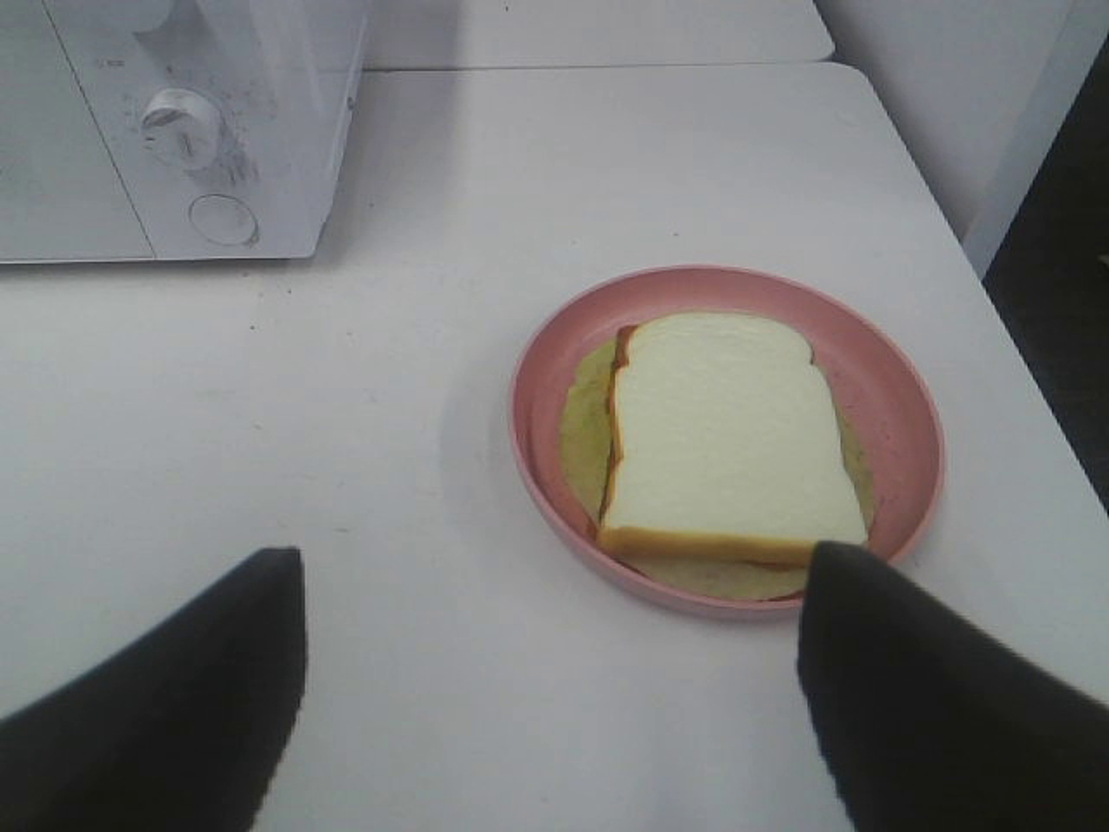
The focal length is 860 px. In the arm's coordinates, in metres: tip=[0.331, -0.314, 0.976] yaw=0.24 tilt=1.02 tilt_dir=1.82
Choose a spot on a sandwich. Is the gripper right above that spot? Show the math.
Sandwich: pixel (739, 444)
Going straight down, the gripper lands: below the image
Gap right in the image ≈ 0.088 m
Gap up in the image ≈ 0.161 m
Image right, in the arm's axes = (cos(yaw), sin(yaw)) = (cos(0.24), sin(0.24)) = (0.971, 0.238)
Image up, in the arm's axes = (-sin(yaw), cos(yaw)) = (-0.238, 0.971)
Move = gap right × image right + gap up × image up = 0.088 × (0.971, 0.238) + 0.161 × (-0.238, 0.971) = (0.047, 0.177) m
Target = tip + move = (0.331, -0.314) + (0.047, 0.177) = (0.378, -0.137) m
Length of the move = √(0.047² + 0.177²) = 0.183 m
Lined up (within 0.02 m)? 0.183 ≥ 0.02, so no
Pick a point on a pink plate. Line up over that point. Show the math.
Pink plate: pixel (894, 373)
Going straight down, the gripper lands: below the image
Gap right in the image ≈ 0.182 m
Gap up in the image ≈ 0.224 m
Image right, in the arm's axes = (cos(yaw), sin(yaw)) = (cos(0.24), sin(0.24)) = (0.971, 0.238)
Image up, in the arm's axes = (-sin(yaw), cos(yaw)) = (-0.238, 0.971)
Move = gap right × image right + gap up × image up = 0.182 × (0.971, 0.238) + 0.224 × (-0.238, 0.971) = (0.123, 0.261) m
Target = tip + move = (0.331, -0.314) + (0.123, 0.261) = (0.454, -0.053) m
Length of the move = √(0.123² + 0.261²) = 0.289 m
Lined up before moving (within 0.02 m)? 0.289 ≥ 0.02, so no
